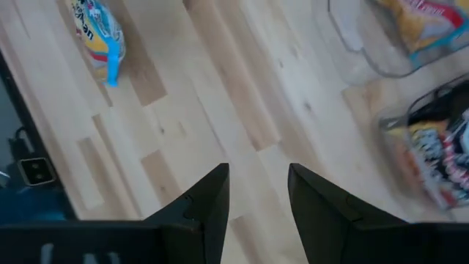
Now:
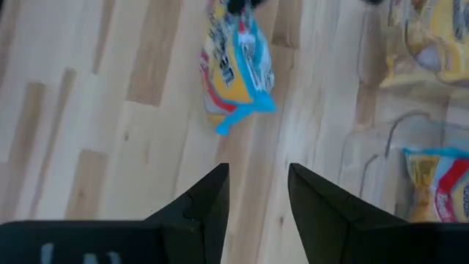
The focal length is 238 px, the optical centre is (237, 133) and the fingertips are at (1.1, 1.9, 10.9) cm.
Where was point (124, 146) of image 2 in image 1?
[165, 137]
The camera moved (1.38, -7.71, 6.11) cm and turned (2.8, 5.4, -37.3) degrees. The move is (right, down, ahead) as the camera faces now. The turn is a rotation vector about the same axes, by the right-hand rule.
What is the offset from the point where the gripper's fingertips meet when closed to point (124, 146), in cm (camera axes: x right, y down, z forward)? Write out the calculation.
Match in image 1: (165, 137)
Lens distortion: small
Corrected for the turn = (165, 137) rotated by (-2.8, -5.4, 37.3) degrees = (151, 95)
Disparity in y = 95 - 146 = -51 px
Pixels from centre = 95 - 133 = -38 px
Depth = (focal length * move down - pixels from centre * move ahead) / disparity = (238 * (-7.71) - (-38) * 6.11) / (-51) = (-1834.98 - (-232.18)) / (-51) = -1602.8 / (-51) = 31.4 cm
Right of the camera ~ -15.1 cm
Down from the camera ~ 1.7 cm
From the fingertips = (right, down, depth) - fingertips = (-15.1, 1.7, 31.4) - (1.1, 1.9, 10.9) = (-16.2, -0.2, 20.5) cm
If I closed now, would that point be between the fingertips? no
